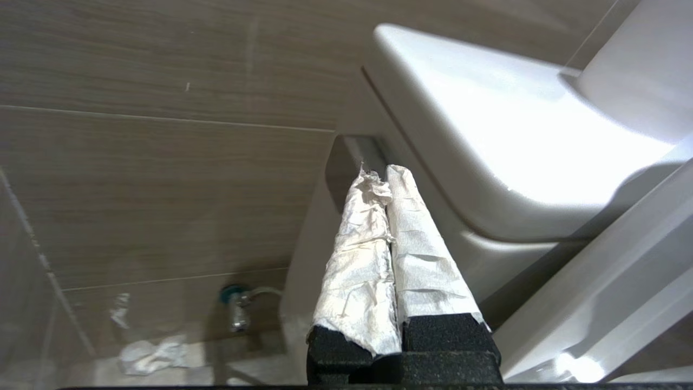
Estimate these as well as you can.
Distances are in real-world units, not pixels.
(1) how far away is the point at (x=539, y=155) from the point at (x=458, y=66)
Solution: 9 centimeters
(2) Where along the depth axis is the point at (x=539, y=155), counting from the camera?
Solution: 18 centimeters
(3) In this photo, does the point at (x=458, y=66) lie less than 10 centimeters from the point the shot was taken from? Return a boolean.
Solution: false
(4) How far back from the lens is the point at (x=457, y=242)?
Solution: 18 centimeters
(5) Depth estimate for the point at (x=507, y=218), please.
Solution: 16 centimeters
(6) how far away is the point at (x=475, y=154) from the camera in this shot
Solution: 17 centimeters
